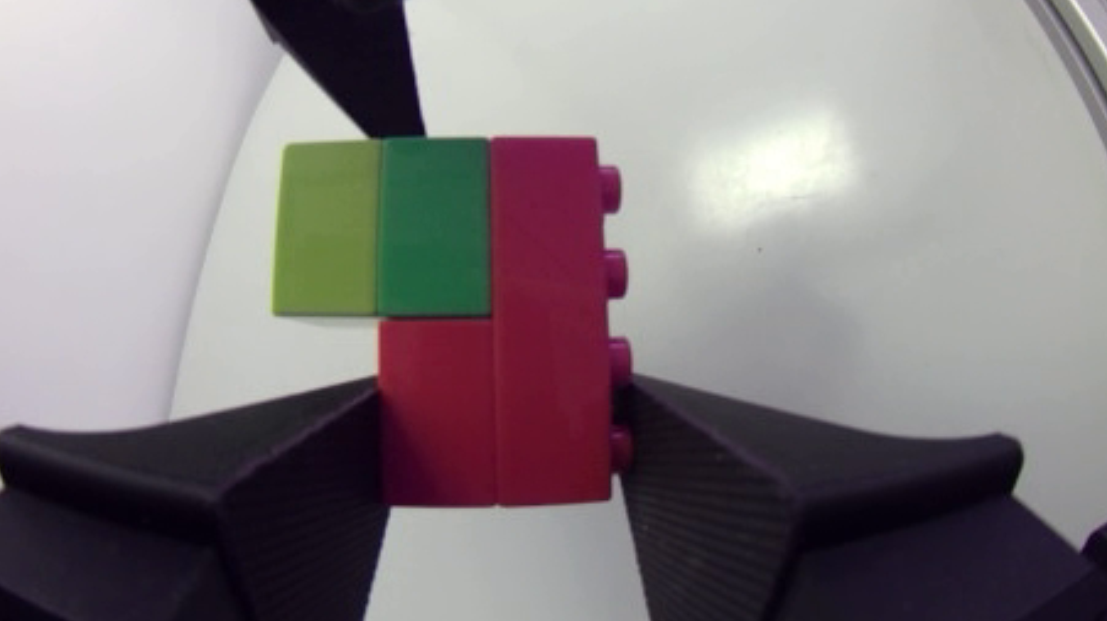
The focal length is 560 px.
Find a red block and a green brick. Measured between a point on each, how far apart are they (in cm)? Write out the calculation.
Red block: pixel (435, 352), depth ≈ 8.1 cm
Green brick: pixel (435, 229), depth ≈ 8.5 cm
Difference across the image ≈ 1.8 cm
Depth difference = 8.5 − 8.1 = 0.4 cm
Distance = √(difference across the image² + depth difference²) = √(1.8² + 0.4²) = 1.8 cm
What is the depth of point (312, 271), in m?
0.083
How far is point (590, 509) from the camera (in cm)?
21.8
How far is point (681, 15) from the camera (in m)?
0.294
